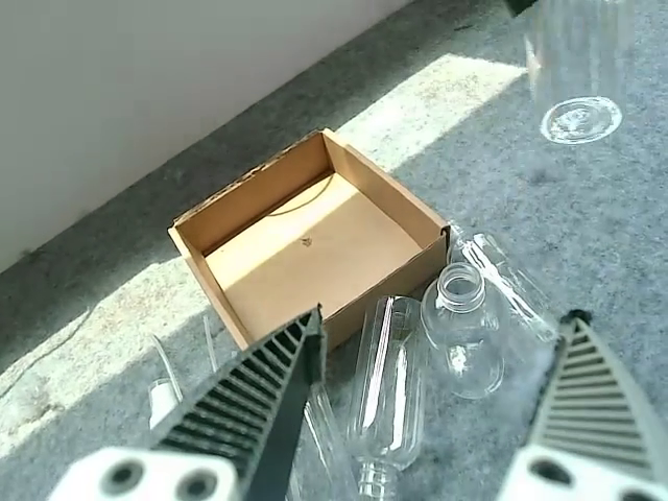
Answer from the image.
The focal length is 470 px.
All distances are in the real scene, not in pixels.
(1) How far is pixel x=514, y=217 located from pixel x=458, y=159?
Solution: 0.076 meters.
(2) Is pixel x=511, y=115 less than 0.67 meters from the camera?
Solution: Yes.
(3) Check which of pixel x=303, y=82 and pixel x=440, y=464 is farther from the camera.
Solution: Pixel x=303, y=82.
(4) How far back from pixel x=514, y=217 is pixel x=132, y=69 along the optical axis?
Solution: 0.077 meters.
(5) Ranking pixel x=398, y=407 and pixel x=458, y=159 by distance from the camera, which comes out farther?
Solution: Pixel x=458, y=159.
